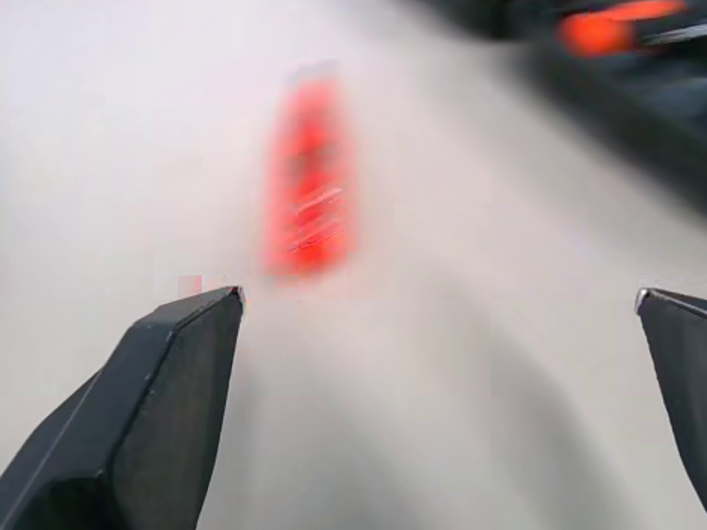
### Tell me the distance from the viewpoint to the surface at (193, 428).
8.0 cm

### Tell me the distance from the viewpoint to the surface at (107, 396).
6.6 cm

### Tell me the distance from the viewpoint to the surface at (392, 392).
12.8 cm

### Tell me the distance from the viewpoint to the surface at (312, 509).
10.9 cm

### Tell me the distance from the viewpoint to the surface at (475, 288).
14.8 cm

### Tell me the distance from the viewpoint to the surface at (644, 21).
22.0 cm

